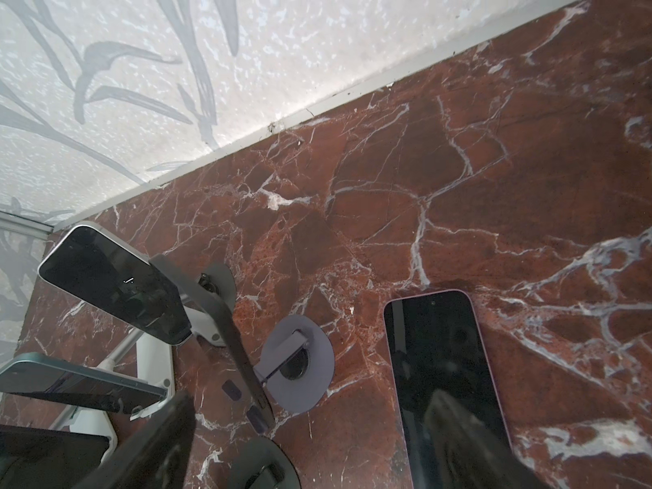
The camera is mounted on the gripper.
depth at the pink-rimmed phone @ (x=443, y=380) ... 9 in
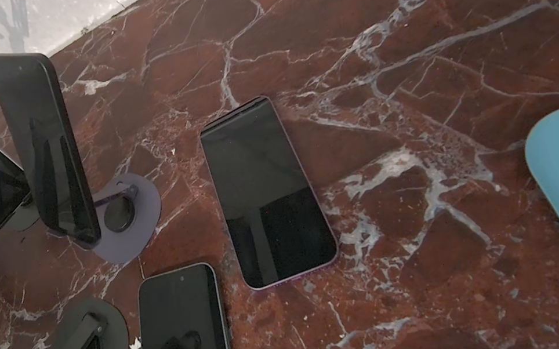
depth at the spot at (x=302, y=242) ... 12 in
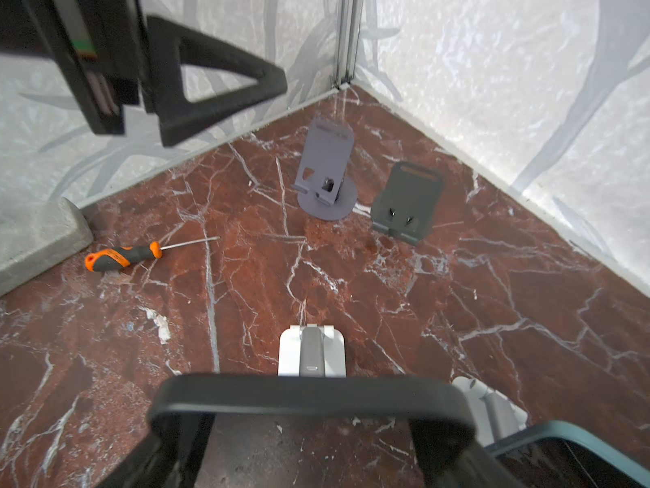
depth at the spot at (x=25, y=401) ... 10 in
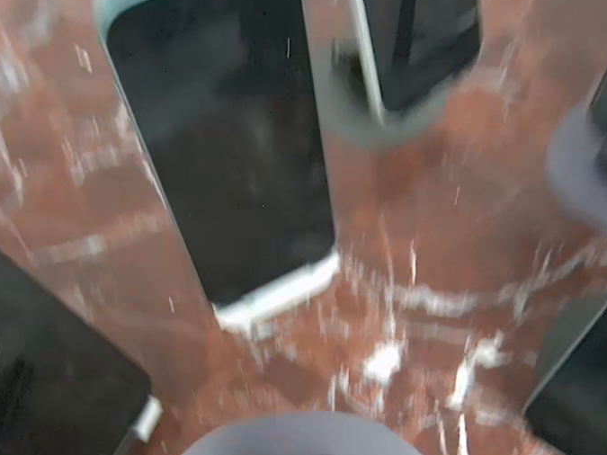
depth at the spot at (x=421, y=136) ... 14 in
